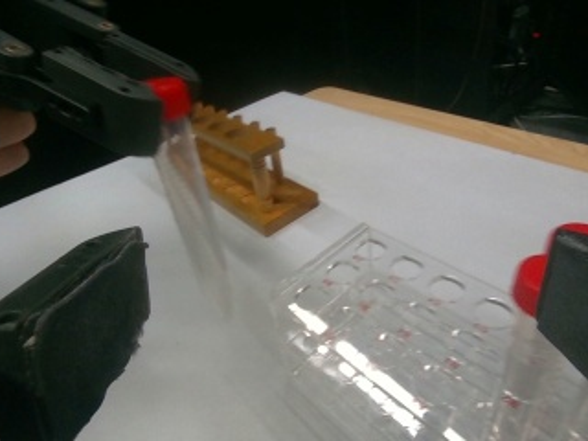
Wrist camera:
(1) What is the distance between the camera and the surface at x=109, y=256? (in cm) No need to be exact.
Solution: 7
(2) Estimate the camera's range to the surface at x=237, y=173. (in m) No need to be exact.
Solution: 0.44
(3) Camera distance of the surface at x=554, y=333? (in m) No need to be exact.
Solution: 0.08
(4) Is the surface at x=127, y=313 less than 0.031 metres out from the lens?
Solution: No.
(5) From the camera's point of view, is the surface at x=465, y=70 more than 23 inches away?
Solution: Yes.
